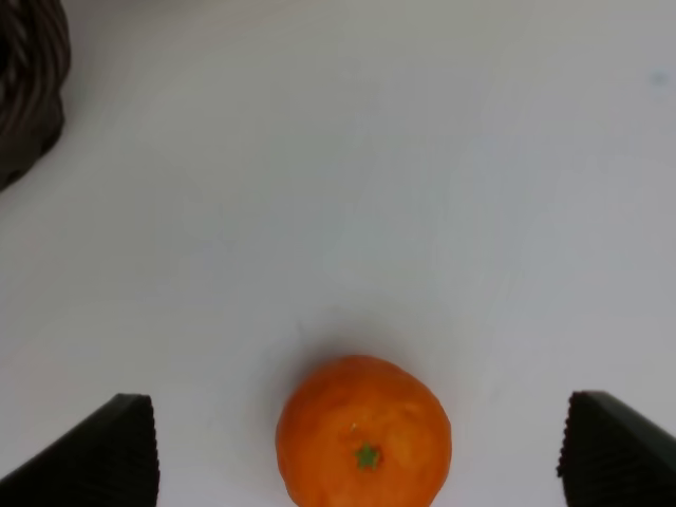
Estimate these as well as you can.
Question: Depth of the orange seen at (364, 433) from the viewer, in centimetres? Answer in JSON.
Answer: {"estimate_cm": 24.5}

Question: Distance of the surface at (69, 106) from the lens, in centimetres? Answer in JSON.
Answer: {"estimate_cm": 29.2}

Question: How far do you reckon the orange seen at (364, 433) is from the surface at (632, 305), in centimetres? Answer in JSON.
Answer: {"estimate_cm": 15.5}

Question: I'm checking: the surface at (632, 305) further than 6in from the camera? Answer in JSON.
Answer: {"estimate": true}

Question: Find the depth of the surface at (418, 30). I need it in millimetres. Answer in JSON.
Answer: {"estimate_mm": 308}

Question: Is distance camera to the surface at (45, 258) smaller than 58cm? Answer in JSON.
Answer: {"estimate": true}

